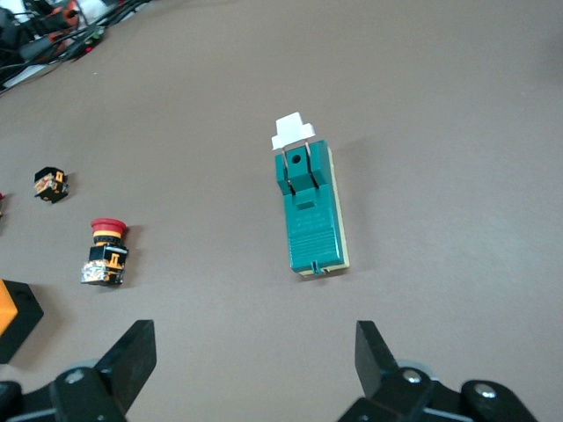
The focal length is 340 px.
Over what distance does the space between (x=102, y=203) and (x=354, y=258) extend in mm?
354

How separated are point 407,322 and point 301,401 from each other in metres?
0.105

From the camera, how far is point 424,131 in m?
0.307

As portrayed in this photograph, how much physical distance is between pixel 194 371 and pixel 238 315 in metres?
0.067

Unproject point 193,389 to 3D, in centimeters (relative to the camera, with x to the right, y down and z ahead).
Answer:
(-8.4, 16.0, 31.1)

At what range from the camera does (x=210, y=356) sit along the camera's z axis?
0.315 meters

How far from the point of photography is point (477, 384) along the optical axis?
10.0cm

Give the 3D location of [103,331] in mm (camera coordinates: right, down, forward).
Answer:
(-203, 132, 380)

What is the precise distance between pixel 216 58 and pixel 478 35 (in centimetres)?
32.0

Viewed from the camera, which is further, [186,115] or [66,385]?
[186,115]

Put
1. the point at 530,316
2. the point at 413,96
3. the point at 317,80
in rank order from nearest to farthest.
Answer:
1. the point at 530,316
2. the point at 413,96
3. the point at 317,80

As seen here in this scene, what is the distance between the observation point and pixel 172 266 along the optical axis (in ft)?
1.218

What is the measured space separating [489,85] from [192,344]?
36.1 centimetres

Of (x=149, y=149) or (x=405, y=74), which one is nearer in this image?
(x=405, y=74)

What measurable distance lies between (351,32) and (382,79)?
83 mm

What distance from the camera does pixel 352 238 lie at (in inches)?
11.77

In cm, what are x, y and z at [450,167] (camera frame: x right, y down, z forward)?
(14.0, -4.0, 28.6)

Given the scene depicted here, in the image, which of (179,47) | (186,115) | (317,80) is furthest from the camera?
(179,47)

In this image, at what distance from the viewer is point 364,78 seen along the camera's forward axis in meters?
0.355

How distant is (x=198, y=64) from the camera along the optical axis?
0.484 meters

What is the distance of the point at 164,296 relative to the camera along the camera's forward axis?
0.362 metres

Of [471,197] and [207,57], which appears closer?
[471,197]

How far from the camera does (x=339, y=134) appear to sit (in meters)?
0.343
